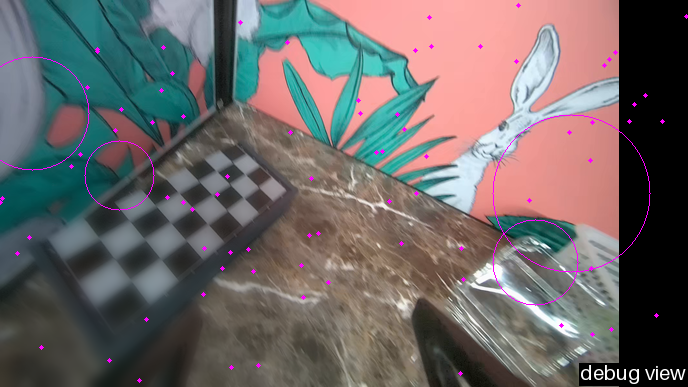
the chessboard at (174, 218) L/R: left
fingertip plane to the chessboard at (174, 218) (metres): 0.146
